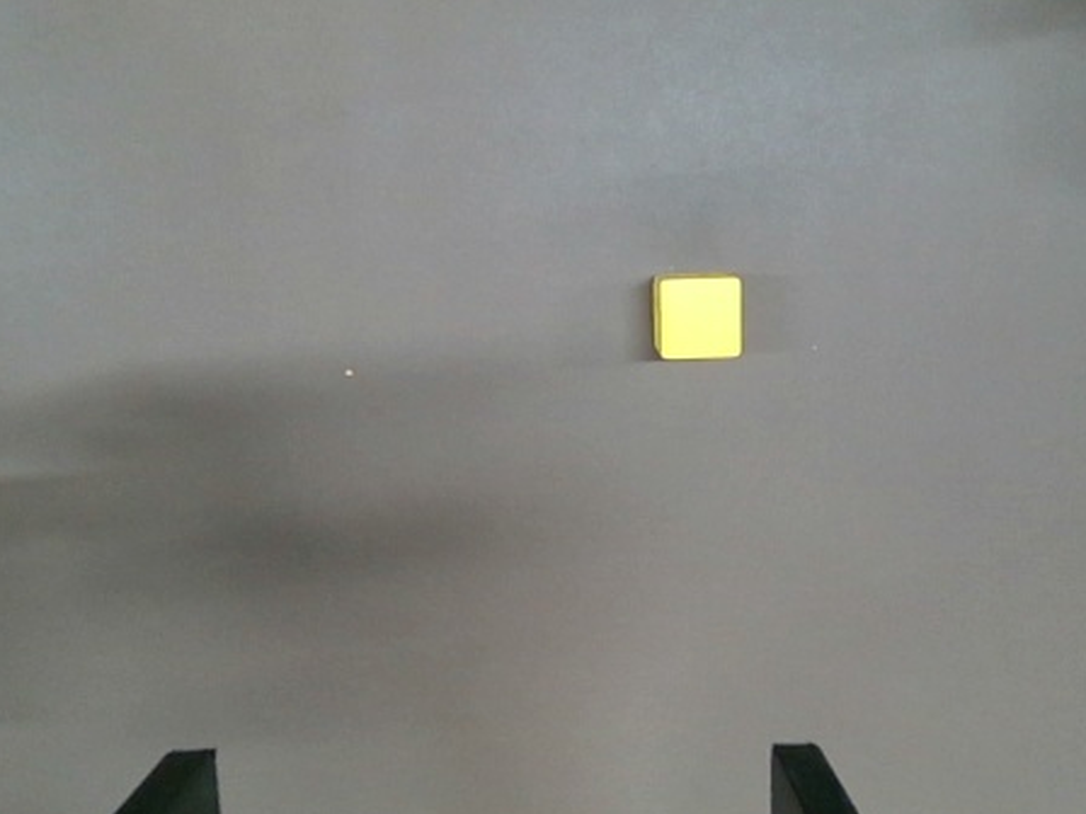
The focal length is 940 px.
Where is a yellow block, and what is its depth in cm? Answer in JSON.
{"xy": [694, 304], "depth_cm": 57.6}
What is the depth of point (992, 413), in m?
0.633
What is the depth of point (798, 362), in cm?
62.7
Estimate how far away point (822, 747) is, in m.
0.689
